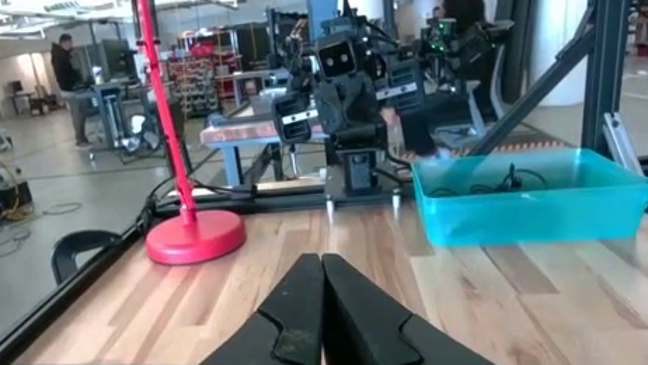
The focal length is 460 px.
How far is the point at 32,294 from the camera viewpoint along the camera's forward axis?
254.0 cm

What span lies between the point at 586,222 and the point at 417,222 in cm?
21.2

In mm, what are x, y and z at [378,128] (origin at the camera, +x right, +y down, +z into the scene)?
(84, -85, 745)

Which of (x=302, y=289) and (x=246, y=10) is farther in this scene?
(x=246, y=10)

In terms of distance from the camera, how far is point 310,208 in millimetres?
787

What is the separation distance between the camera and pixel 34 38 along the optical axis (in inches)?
185.08

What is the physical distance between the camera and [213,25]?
4619 millimetres

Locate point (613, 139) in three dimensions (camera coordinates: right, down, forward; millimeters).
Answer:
(422, -61, 704)

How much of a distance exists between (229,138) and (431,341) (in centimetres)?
188.3

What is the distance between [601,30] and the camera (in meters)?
0.693

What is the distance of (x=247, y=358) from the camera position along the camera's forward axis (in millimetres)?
58

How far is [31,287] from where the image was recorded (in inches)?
103.38

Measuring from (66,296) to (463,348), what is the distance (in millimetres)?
581

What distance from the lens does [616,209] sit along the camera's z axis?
559 mm

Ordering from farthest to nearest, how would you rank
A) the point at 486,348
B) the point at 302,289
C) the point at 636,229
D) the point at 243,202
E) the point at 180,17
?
the point at 180,17 → the point at 243,202 → the point at 636,229 → the point at 486,348 → the point at 302,289

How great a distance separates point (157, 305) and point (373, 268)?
26.0 centimetres

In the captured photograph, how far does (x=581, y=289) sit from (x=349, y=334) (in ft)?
1.557

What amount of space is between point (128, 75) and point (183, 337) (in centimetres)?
521.5

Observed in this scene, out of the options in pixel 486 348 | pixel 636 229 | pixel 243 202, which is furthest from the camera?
pixel 243 202

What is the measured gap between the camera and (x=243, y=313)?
480 millimetres

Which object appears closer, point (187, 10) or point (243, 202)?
point (243, 202)

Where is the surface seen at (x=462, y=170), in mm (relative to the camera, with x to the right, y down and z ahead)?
(215, -18, 739)

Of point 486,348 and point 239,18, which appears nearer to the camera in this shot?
point 486,348
